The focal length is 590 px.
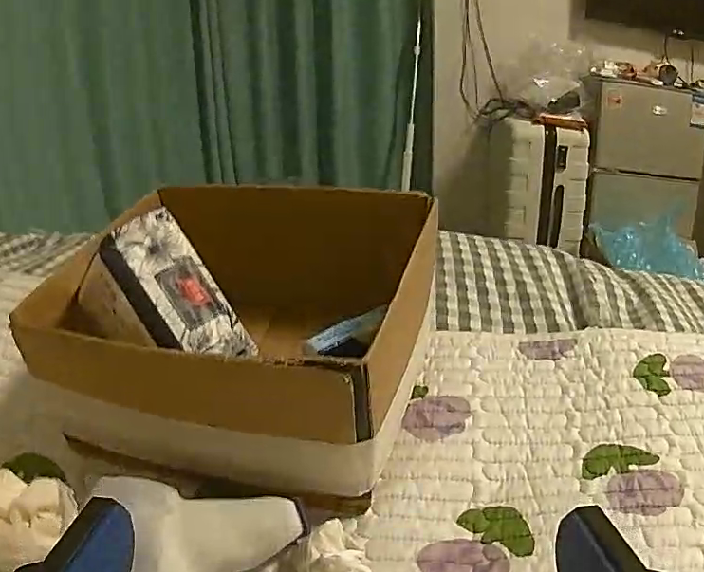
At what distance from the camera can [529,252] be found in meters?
0.561

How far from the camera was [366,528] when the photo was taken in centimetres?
30.0

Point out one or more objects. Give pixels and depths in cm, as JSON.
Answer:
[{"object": "crumpled cream cloth", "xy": [1, 510], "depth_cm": 26.6}, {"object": "white sock", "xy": [205, 539], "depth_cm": 24.7}, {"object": "white quilt", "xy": [584, 411], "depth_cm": 36.0}, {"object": "cardboard box", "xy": [243, 392], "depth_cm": 26.4}, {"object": "floral-patterned pack", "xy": [176, 287], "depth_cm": 31.0}]

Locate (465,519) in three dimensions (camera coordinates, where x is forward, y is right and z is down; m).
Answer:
(0.299, 0.063, 0.127)

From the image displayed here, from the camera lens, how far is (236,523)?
0.827 feet

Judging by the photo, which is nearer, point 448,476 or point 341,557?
point 341,557

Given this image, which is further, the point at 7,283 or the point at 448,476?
the point at 7,283

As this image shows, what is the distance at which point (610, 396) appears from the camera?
0.363m

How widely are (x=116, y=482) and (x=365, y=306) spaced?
23.6 centimetres

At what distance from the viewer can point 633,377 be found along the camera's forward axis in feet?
1.233

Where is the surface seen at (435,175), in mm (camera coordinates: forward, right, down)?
(2211, 321, -426)

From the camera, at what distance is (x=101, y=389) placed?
29.2 centimetres

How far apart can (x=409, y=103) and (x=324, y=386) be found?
6.700 feet

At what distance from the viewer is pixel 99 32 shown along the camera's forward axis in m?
1.467

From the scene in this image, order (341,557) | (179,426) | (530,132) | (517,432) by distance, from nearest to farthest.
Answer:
(341,557)
(179,426)
(517,432)
(530,132)

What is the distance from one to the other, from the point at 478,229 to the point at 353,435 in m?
2.042

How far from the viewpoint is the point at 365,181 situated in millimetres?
2307

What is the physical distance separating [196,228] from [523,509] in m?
0.314
